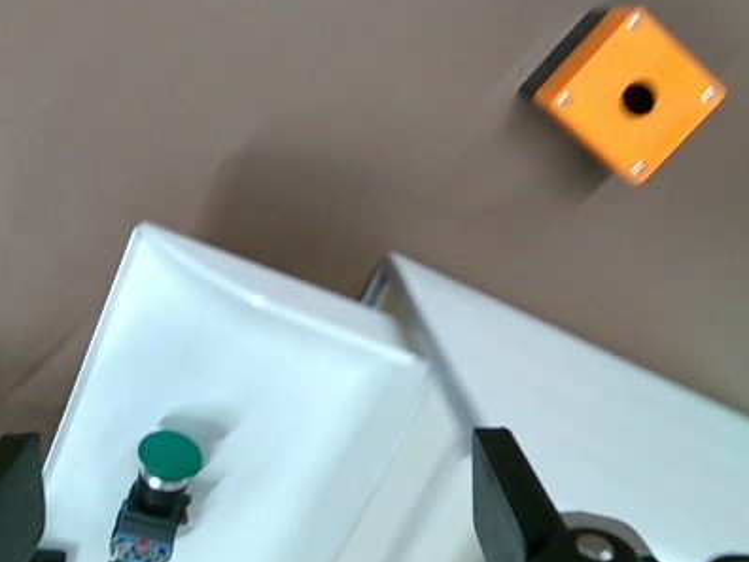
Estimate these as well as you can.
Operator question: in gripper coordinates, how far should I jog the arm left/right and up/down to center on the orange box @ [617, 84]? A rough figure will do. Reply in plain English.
To line the gripper up with the orange box @ [617, 84] in its own frame, it should move 19cm to the right and 8cm up.
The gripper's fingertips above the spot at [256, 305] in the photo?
No.
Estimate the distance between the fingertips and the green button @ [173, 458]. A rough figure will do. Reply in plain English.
Measured from the fingertips, the green button @ [173, 458] is 28cm away.
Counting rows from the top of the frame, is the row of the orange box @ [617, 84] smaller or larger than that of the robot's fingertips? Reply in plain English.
The row number is smaller for the orange box @ [617, 84].
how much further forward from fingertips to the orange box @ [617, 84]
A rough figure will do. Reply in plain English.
To be level with the orange box @ [617, 84], the gripper must still advance 27cm.
